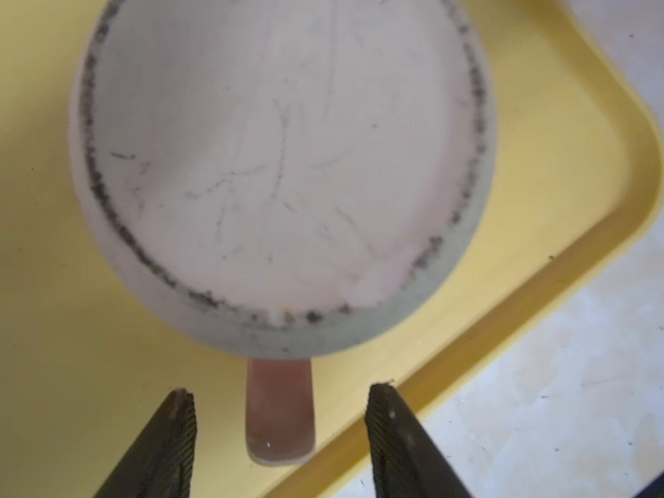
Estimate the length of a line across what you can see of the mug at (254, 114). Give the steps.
Physical size ≈ 7.1 cm
Edges: (100, 16), (466, 248)
Size in the image = √((466 − 100)² + (248 − 16)²) = 433 px
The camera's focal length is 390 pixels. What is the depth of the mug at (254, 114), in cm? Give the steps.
Distance = focal length × physical size / size in the image = 390 × 7.1 / 433 = 6.4 cm
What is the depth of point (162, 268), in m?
0.063
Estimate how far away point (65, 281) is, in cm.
15.3
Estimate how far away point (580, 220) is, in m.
0.155
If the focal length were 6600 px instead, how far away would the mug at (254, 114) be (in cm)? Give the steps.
Distance = focal length × physical size / size in the image = 6600 × 7.1 / 433 = 108.2 cm
